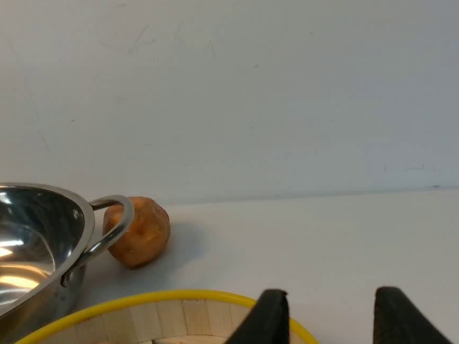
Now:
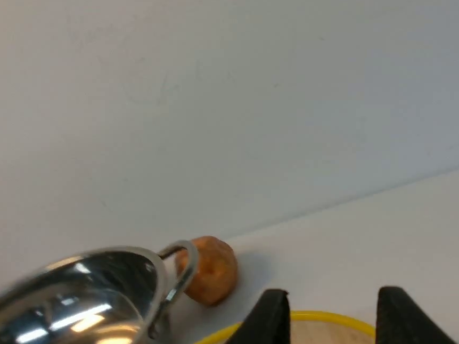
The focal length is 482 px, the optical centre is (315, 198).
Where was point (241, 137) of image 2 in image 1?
[205, 107]
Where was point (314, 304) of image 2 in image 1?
[239, 289]
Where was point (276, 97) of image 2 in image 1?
[251, 77]
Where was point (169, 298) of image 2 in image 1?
[92, 250]
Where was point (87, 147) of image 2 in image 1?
[39, 73]
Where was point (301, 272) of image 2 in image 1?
[232, 256]
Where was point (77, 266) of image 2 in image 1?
out of view
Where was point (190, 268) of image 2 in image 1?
[122, 225]
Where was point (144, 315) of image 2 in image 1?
[59, 261]
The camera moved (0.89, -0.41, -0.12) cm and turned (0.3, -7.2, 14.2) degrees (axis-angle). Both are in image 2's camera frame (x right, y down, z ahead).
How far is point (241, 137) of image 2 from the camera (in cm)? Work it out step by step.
Match in image 1: (205, 107)
Lens distortion: small
With the camera's turn undone = (205, 107) rotated by (-0.3, 7.2, -14.2) degrees = (249, 133)
Shift in x = 249 - 241 = 8 px, too small to triangulate
Depth by eye ≈ 54.3 cm
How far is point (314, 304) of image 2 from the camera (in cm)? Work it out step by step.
Match in image 1: (239, 289)
Lens distortion: small
With the camera's turn undone = (239, 289) rotated by (-0.3, 7.2, -14.2) degrees = (324, 299)
Shift in x = 324 - 314 = 10 px
Pixels from centre = 324 - 315 = 9 px
Depth = (focal length × move right - pixels from centre × move ahead) / shift = (482 × 0.89 - 9 × (-0.12)) / 10 = (428.98 - (-1.08)) / 10 = 430.06 / 10 = 43.0 cm
